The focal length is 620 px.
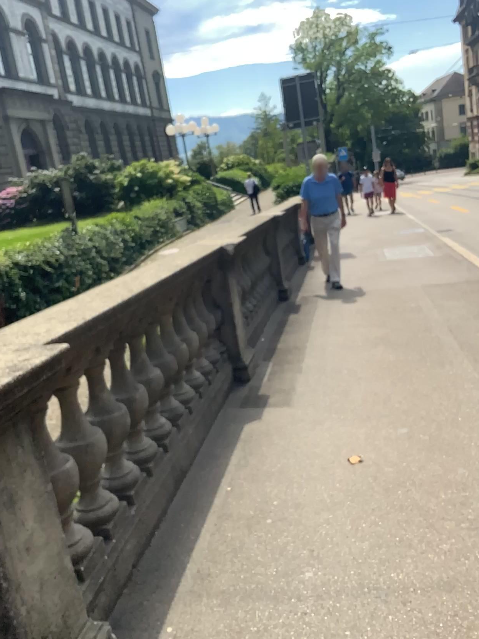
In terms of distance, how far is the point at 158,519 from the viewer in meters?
2.77

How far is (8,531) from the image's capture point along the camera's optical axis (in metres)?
1.57

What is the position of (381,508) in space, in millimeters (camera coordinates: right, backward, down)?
(614, -2689, 816)

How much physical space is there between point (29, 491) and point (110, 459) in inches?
36.7

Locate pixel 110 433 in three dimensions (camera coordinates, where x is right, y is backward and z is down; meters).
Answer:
(-0.53, -2.56, 0.47)

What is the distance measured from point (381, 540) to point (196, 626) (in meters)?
0.81

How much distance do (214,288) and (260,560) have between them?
90.7 inches

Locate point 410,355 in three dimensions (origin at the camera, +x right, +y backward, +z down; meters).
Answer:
(1.27, -4.63, 0.27)

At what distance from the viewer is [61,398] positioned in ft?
7.03

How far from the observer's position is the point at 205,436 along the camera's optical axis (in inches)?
144

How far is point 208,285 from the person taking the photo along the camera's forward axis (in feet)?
14.0

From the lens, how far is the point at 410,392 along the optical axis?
3944 mm

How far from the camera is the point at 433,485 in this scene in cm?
282

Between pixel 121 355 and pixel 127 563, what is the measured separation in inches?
33.5

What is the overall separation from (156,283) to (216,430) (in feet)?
3.86

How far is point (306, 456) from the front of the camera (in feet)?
10.7

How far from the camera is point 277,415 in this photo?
152 inches

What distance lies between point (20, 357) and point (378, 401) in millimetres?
2670
